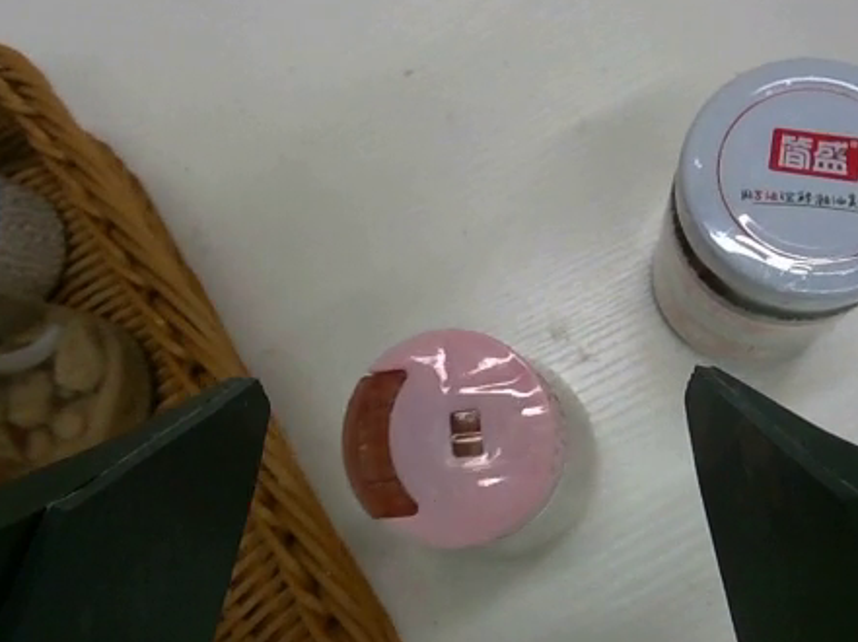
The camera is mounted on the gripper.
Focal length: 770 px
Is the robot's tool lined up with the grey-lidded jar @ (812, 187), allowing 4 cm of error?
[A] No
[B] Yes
A
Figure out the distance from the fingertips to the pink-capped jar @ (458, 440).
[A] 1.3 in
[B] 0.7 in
B
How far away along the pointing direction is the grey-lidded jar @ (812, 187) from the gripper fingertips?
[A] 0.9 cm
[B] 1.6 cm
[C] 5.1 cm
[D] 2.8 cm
C
